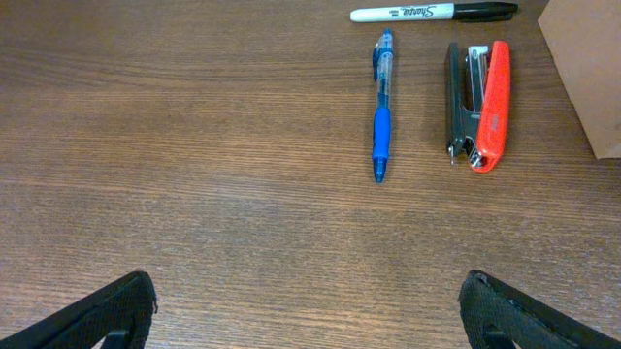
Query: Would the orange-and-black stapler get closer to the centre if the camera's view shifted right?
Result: yes
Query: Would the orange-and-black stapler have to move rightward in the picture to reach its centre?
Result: no
